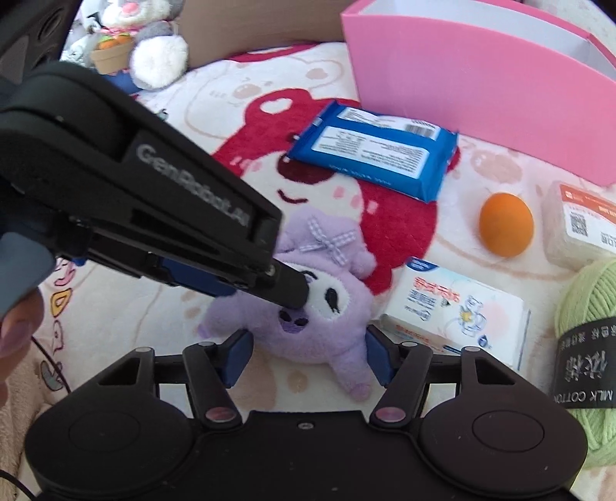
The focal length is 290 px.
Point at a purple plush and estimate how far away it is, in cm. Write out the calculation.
Location: (322, 246)
Edge pixels: (285, 358), (343, 217)
Size in pixels = sqrt((343 - 285)^2 + (358 - 217)^2) = 152 px
Real size ≈ 8.9 cm
Distance from the camera = focal length * real size / size in pixels = 290 * 8.9 / 152 = 17.0 cm
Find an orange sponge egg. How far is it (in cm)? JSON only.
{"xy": [505, 220], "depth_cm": 14.5}
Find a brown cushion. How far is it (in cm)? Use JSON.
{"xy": [216, 30], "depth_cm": 36.6}
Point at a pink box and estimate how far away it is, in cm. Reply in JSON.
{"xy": [501, 72], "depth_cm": 13.8}
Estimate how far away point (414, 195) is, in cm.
19.1
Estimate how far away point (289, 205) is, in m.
0.217
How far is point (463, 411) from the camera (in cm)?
5.4
